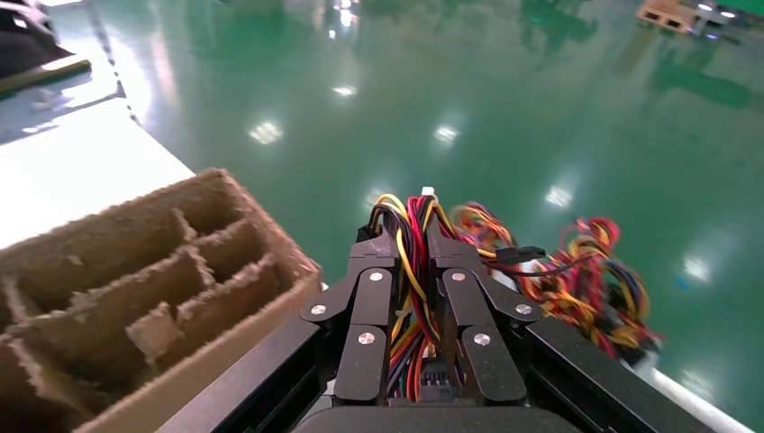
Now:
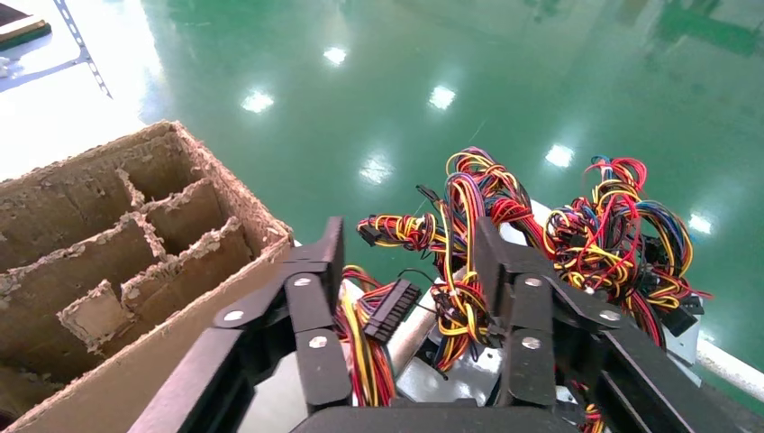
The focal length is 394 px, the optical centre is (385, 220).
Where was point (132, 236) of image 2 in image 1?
[183, 266]
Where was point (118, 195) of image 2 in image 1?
[171, 230]
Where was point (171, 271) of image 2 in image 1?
[218, 298]
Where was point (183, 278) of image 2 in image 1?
[224, 304]
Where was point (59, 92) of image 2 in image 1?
[104, 127]
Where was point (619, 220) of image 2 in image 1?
[588, 273]
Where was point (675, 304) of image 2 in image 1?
[634, 343]
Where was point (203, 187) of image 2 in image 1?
[244, 226]
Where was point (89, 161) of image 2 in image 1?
[152, 200]
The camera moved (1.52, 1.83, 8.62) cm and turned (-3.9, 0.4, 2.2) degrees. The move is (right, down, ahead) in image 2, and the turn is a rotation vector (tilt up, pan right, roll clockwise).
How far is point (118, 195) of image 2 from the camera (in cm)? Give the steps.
Same point in image 1: (171, 230)
Lens distortion: small
Corrected for the turn = (171, 230) rotated by (3.9, -0.4, -2.2) degrees = (167, 211)
Parallax in x = 167 − 118 = 49 px
Pixels from centre = 167 − 385 = -218 px
Depth = (focal length × move right − pixels from centre × move ahead) ÷ parallax = (394 × 1.52 − (-218) × 8.62) ÷ 49 = (598.88 − (-1879.16)) ÷ 49 = 2478.04 ÷ 49 = 50.6 cm
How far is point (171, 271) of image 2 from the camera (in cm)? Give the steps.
Same point in image 1: (218, 298)
Lens distortion: small
Corrected for the turn = (218, 298) rotated by (3.9, -0.4, -2.2) degrees = (219, 277)
Parallax in x = 219 − 171 = 48 px
Pixels from centre = 219 − 385 = -166 px
Depth = (focal length × move right − pixels from centre × move ahead) ÷ parallax = (394 × 1.52 − (-166) × 8.62) ÷ 48 = (598.88 − (-1430.92)) ÷ 48 = 2029.8 ÷ 48 = 42.3 cm
